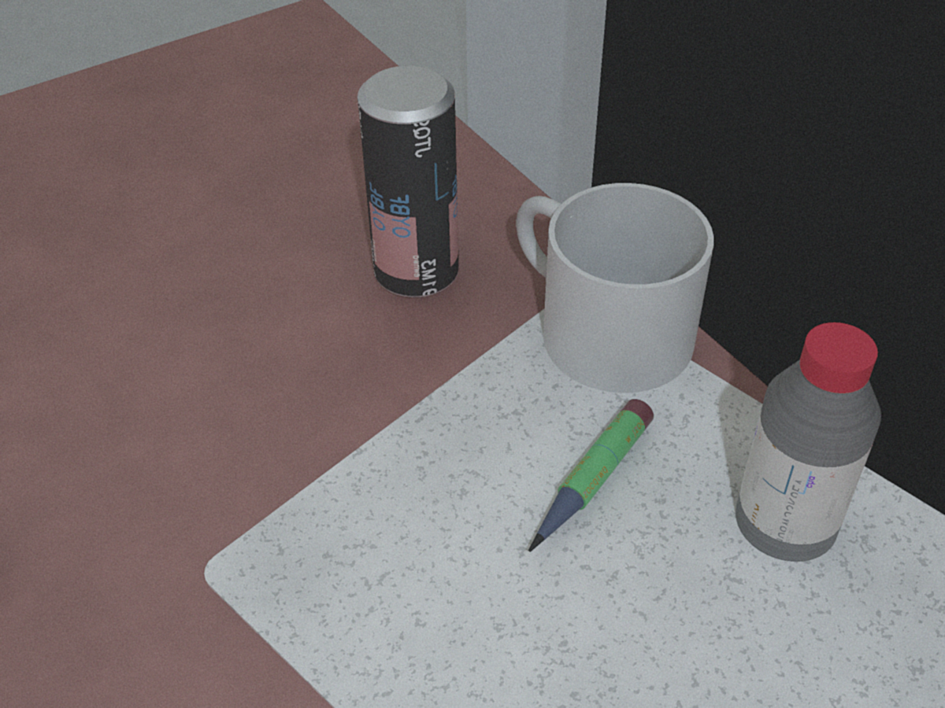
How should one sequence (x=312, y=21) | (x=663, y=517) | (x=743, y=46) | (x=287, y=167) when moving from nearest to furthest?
(x=663, y=517) → (x=287, y=167) → (x=312, y=21) → (x=743, y=46)

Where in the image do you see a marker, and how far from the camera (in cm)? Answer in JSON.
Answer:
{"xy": [596, 466], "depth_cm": 58.2}

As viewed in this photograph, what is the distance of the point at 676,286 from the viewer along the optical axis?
1.929 feet

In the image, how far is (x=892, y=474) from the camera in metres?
1.094

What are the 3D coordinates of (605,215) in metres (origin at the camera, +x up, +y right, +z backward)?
(0.079, 0.077, -0.656)

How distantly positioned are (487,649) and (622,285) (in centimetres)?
19.3

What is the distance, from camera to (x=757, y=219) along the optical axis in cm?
110.9

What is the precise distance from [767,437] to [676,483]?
0.280 feet

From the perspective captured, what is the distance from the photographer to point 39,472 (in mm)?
606

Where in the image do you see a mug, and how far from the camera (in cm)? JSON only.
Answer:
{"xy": [612, 315], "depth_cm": 59.9}

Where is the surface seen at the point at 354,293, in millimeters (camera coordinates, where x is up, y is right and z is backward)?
(37, -72, -702)

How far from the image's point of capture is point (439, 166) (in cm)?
63.1

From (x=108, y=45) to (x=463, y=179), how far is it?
2.060 m

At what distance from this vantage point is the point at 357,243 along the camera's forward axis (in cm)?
73.5

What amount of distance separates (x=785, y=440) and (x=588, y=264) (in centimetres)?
20.7

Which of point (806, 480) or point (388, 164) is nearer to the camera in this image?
point (806, 480)

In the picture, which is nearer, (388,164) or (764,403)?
(764,403)

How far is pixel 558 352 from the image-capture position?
64.5 centimetres

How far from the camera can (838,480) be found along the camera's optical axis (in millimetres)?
515
